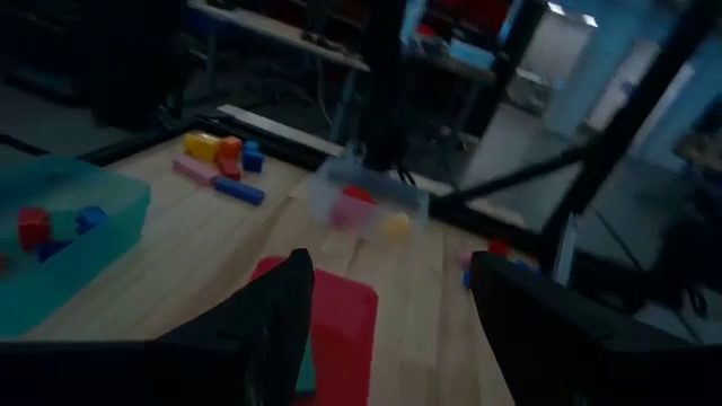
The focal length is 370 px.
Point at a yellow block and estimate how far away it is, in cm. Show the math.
Position in the image: (201, 144)
Opposite edges: (184, 140), (216, 150)
Span in pixels = √((216 − 184)² + (150 − 140)²) = 34 px
Real span ≈ 5.8 cm
Distance = focal length × real span ÷ span in pixels = 370 × 5.8 ÷ 34 = 63.1 cm
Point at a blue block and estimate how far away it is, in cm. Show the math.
Position in the image: (244, 192)
Opposite edges: (216, 181), (262, 199)
Span in pixels = √((262 − 216)² + (199 − 181)²) = 49 px
Real span ≈ 7.8 cm
Distance = focal length × real span ÷ span in pixels = 370 × 7.8 ÷ 49 = 58.9 cm
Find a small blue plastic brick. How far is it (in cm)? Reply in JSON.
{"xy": [252, 157], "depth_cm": 64.4}
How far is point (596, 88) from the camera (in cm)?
457.5
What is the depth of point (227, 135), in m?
0.73
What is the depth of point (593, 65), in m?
4.46
